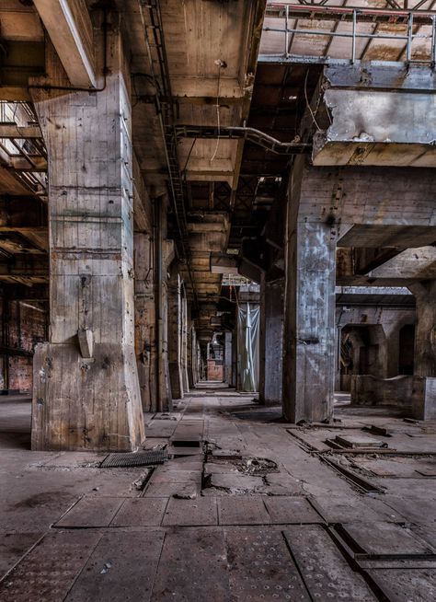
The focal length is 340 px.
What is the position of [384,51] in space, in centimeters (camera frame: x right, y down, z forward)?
(334, -499, 688)

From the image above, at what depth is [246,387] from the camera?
1744 centimetres

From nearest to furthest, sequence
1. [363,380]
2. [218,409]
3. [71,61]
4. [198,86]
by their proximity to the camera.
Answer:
[71,61] → [198,86] → [218,409] → [363,380]

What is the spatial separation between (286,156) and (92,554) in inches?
343

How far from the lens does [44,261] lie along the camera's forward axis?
13672 millimetres

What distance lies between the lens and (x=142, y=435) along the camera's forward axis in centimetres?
502

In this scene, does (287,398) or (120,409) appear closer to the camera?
(120,409)

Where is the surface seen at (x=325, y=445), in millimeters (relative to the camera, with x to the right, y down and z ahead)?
(1619, 2189, 5195)

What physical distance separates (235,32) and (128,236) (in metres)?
3.32

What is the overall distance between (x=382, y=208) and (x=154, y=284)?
225 inches

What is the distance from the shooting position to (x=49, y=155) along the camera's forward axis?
191 inches

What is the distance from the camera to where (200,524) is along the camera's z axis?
8.32 feet

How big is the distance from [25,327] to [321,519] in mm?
19207

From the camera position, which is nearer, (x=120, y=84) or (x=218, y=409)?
(x=120, y=84)

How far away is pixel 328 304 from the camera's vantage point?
7.57 m

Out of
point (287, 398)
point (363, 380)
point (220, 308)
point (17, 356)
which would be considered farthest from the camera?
point (220, 308)

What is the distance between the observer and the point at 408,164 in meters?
6.91

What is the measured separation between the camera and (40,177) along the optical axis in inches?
356

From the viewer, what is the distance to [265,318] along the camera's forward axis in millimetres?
11250

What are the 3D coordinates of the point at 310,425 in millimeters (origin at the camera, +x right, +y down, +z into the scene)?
(1870, 2522, 6957)

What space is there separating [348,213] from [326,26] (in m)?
3.52

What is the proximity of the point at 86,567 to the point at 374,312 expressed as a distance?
19530 millimetres

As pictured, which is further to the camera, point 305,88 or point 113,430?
point 305,88
